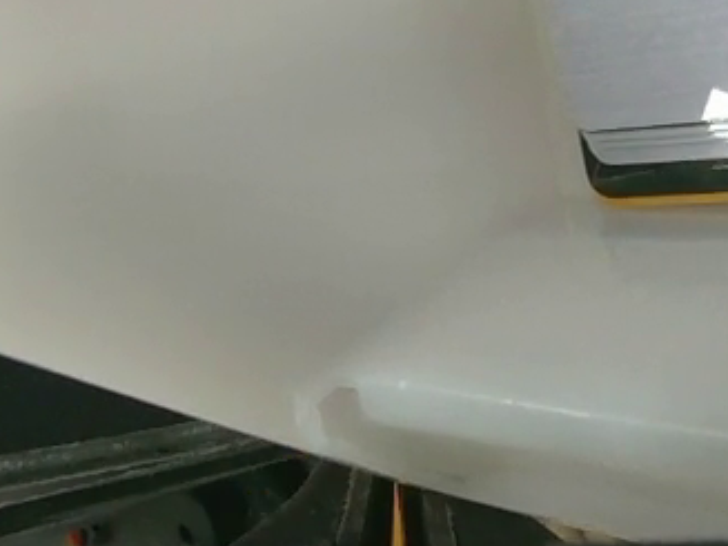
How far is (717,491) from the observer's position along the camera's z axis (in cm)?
7.8

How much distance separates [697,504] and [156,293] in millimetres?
55

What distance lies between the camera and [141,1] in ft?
0.314

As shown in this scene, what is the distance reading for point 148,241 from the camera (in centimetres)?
9.9

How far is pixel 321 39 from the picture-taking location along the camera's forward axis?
11.0 centimetres

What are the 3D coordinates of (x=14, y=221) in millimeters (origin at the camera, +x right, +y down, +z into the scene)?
(-32, -5, 89)

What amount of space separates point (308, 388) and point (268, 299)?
0.035ft

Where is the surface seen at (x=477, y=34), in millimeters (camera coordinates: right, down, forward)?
(15, -31, 123)

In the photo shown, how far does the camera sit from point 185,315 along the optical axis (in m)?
0.101

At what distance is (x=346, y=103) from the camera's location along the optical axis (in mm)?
113

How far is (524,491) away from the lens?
9.4 cm

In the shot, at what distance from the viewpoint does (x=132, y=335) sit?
9.7 centimetres

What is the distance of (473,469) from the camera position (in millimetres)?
97

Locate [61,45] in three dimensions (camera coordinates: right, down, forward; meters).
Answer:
(-0.028, -0.021, 0.091)
